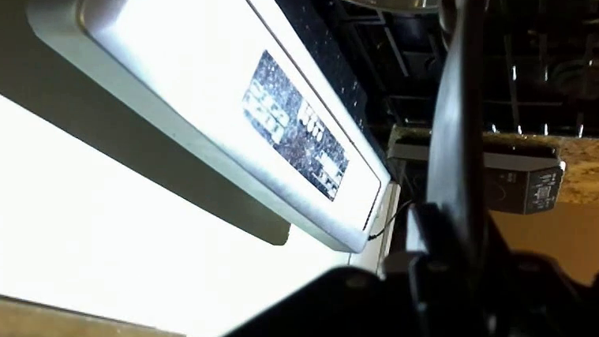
**When you look at this picture and think about how far things are from the camera, which would you say is nearer, the spot at 555,166 or the spot at 370,31?**
the spot at 370,31

